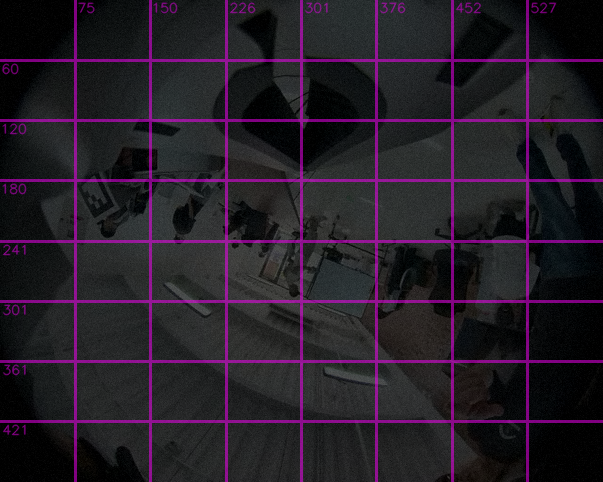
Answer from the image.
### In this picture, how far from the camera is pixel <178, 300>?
2.53 metres.

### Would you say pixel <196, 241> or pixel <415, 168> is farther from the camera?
Pixel <196, 241>.

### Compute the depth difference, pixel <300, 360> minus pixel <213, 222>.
-1.49 metres.

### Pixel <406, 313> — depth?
2.94 metres.

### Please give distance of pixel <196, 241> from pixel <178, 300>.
1.77 metres.

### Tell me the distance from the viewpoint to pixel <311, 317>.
4.40 metres.

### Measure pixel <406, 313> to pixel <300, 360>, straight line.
2.79 metres.

